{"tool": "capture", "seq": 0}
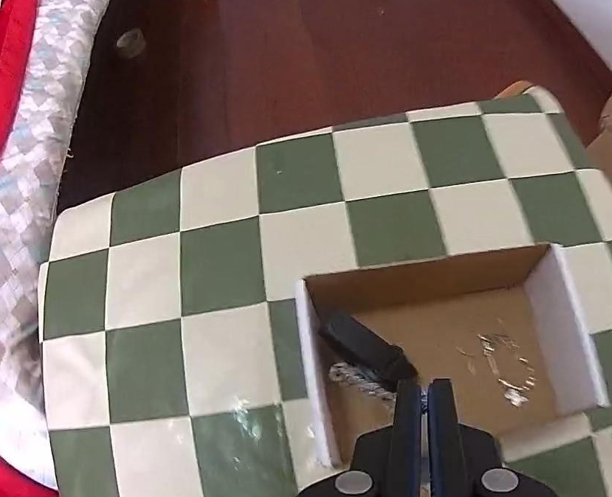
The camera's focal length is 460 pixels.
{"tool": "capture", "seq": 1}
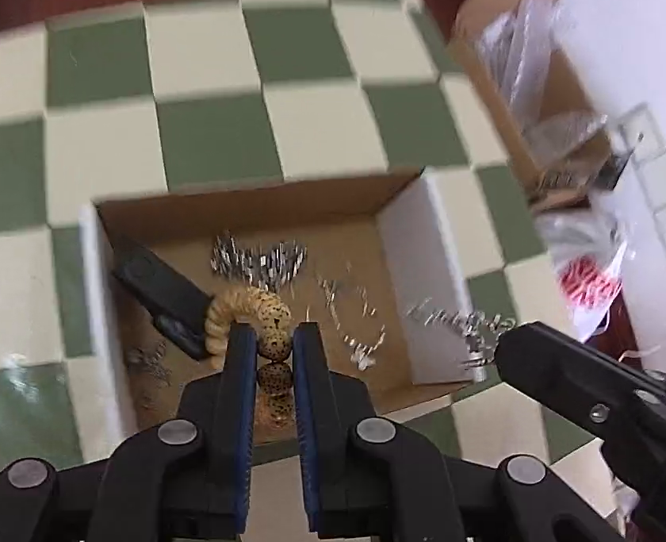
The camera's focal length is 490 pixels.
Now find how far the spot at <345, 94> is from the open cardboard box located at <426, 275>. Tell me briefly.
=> approx 15.2 cm
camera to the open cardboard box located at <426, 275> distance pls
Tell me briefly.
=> 27.3 cm from the camera.
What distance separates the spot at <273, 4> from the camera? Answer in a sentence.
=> It's roughly 34.0 cm from the lens.
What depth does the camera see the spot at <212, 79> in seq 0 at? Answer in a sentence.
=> The spot at <212, 79> in seq 0 sits about 113.1 cm away.
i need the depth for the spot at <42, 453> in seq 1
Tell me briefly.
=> Somewhere near 22.4 cm.
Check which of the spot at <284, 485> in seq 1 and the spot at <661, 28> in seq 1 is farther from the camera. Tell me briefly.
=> Looks like the spot at <661, 28> in seq 1.
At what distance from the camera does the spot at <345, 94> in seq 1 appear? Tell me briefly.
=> Somewhere near 33.8 cm.
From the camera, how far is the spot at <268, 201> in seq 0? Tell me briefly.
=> 39.9 cm.
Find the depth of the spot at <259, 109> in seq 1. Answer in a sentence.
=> Its depth is about 31.4 cm.
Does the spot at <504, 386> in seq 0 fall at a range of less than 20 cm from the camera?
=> no
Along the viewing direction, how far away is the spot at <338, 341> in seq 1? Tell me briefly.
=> Maybe 29.4 cm.
